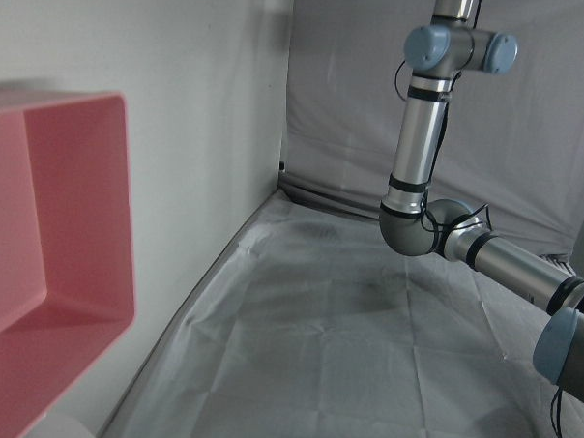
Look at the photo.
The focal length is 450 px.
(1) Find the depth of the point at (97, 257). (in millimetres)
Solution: around 448 millimetres
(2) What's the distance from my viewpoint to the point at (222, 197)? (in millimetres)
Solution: around 938 millimetres
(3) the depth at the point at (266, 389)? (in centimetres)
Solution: around 67 centimetres
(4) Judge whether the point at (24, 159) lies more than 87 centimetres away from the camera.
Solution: nope
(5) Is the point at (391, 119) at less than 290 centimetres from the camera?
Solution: yep
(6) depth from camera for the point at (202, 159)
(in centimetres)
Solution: around 79 centimetres
